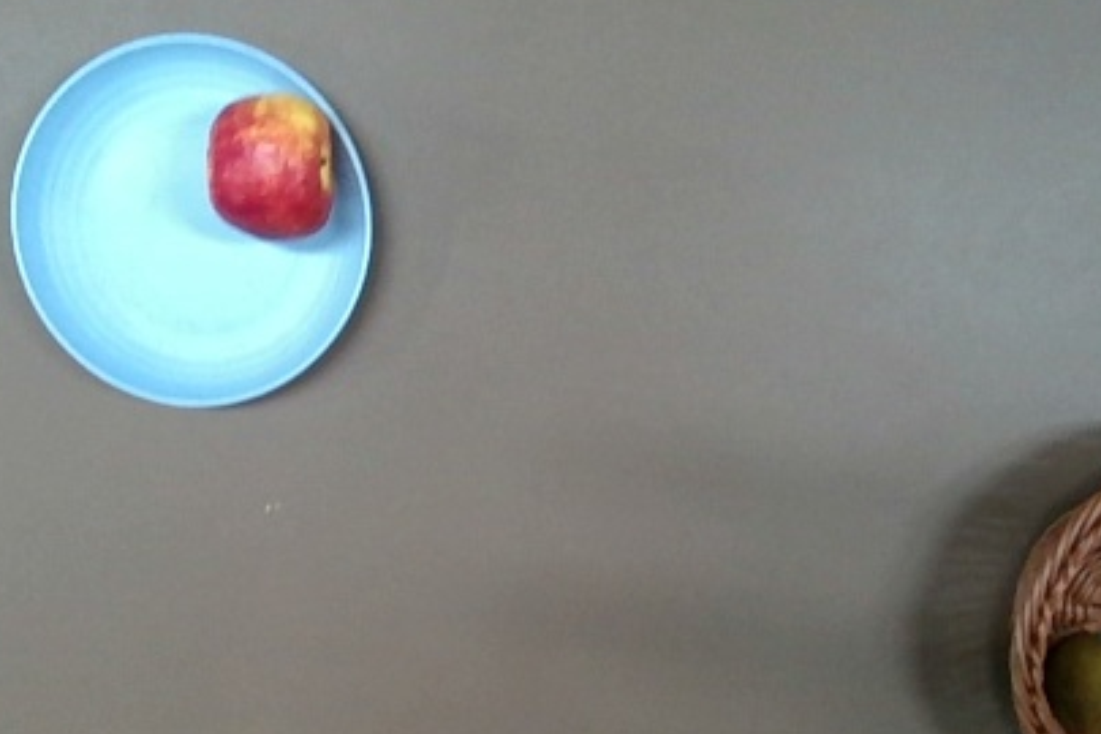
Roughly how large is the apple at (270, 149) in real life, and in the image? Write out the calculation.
Actual span: about 7.2 cm
Opposite edges: (270, 93), (270, 237)
Span in the image = 237 - 93 = 144 px
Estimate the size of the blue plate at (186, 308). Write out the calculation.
Actual span: about 20.2 cm
Opposite edges: (191, 33), (191, 406)
Span in the image = 406 - 33 = 373 px
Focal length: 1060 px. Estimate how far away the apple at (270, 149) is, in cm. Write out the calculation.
Distance = focal length * actual span / span in the image = 1060 * 7.2 / 144 = 53.0 cm
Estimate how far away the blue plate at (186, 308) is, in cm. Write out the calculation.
Distance = focal length * actual span / span in the image = 1060 * 20.2 / 373 = 57.4 cm
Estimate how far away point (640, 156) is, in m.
0.60
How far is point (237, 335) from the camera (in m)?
0.61
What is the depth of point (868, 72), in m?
0.59
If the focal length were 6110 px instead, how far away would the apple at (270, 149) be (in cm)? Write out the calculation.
Distance = focal length * actual span / span in the image = 6110 * 7.2 / 144 = 305.5 cm
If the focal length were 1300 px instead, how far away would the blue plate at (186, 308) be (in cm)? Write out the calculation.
Distance = focal length * actual span / span in the image = 1300 * 20.2 / 373 = 70.4 cm
